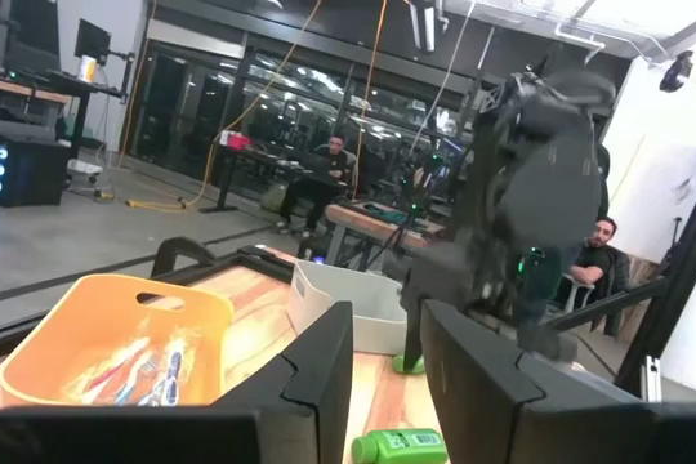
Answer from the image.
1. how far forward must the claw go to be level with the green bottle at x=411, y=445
21.3 centimetres
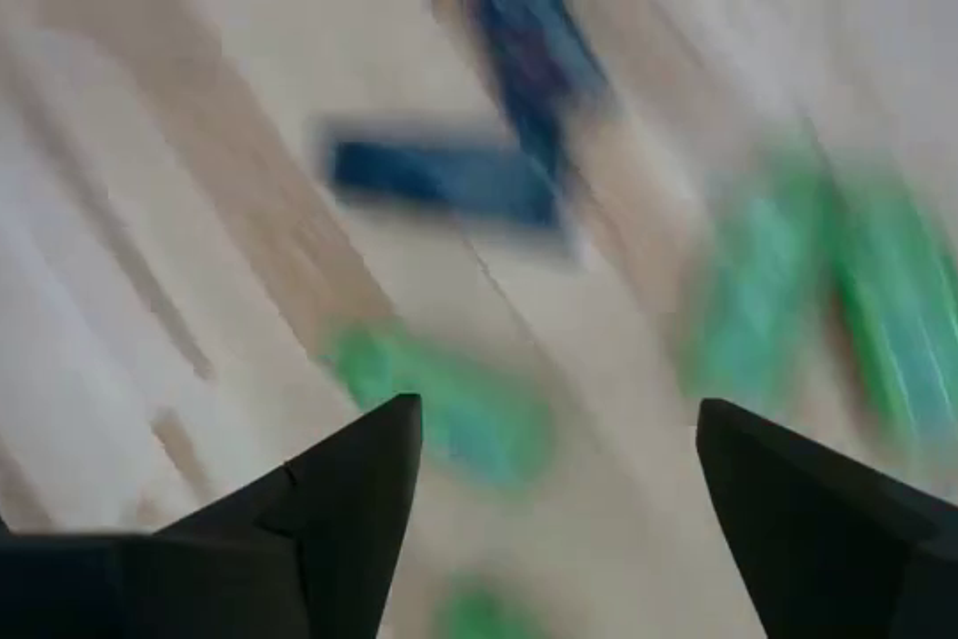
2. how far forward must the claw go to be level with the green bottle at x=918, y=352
8.4 centimetres
